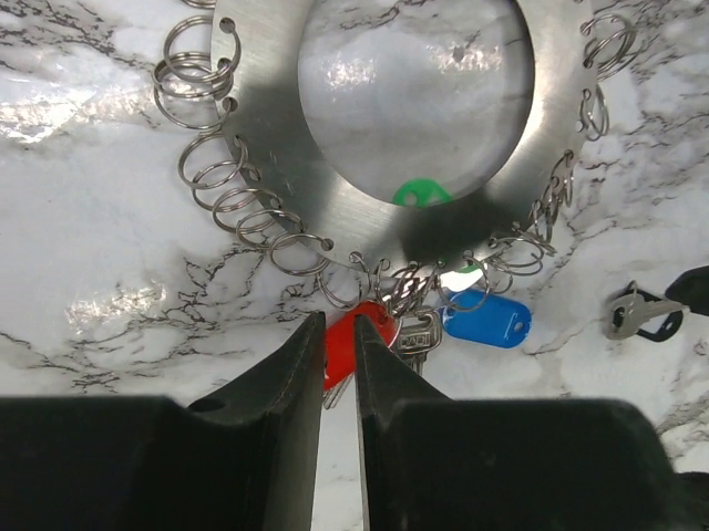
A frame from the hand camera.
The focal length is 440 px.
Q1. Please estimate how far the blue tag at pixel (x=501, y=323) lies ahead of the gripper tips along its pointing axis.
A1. 2.6 centimetres

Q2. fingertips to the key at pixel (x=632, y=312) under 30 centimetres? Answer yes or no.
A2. yes

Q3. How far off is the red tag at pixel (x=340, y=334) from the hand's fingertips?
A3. 2.6 centimetres

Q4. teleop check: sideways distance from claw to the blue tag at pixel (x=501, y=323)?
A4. right by 7.1 centimetres

